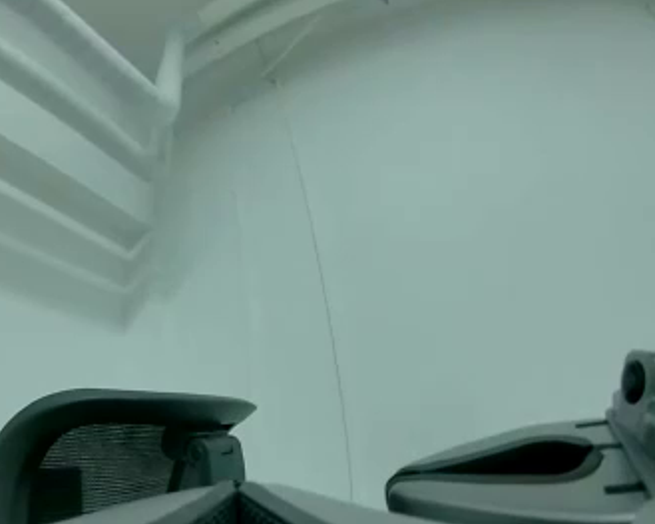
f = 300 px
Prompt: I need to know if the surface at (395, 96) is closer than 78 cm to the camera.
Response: No

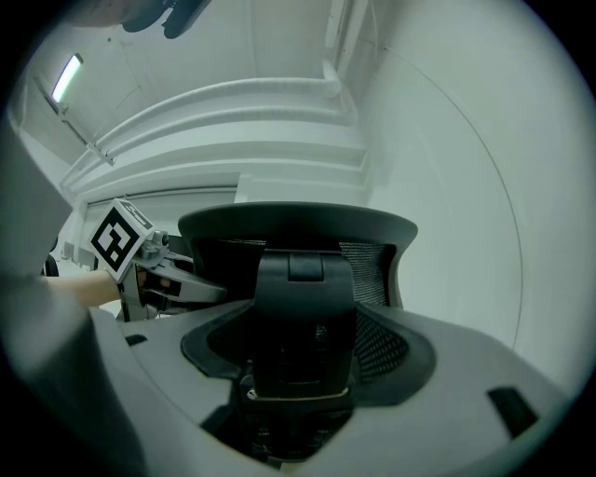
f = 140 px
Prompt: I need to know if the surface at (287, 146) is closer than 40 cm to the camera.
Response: No

